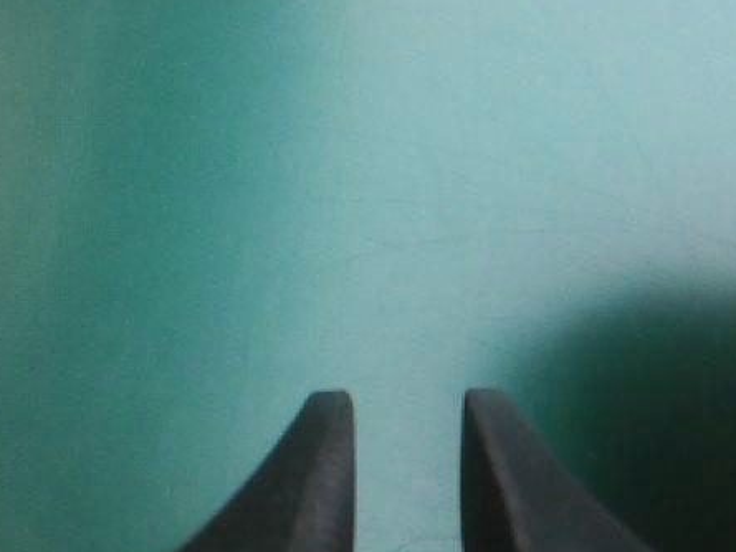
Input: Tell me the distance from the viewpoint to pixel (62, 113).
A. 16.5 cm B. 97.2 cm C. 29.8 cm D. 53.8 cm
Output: C. 29.8 cm
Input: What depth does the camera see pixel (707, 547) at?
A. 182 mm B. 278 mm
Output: B. 278 mm
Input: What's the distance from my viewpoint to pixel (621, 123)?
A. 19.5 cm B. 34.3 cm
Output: B. 34.3 cm
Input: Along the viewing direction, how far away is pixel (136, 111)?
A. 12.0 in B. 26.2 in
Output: A. 12.0 in
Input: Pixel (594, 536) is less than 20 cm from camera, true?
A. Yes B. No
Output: A. Yes
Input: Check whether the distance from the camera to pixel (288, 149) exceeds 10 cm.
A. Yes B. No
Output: A. Yes
